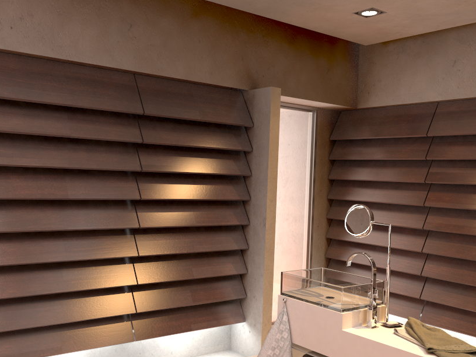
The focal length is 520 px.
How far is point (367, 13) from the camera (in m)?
3.591
